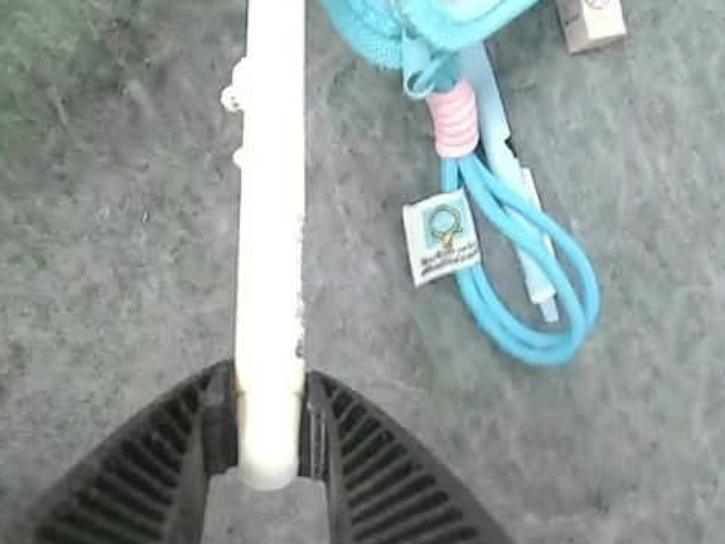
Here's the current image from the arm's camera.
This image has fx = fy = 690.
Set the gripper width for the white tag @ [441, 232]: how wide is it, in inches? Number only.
1.1
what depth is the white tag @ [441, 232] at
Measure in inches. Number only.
10.1
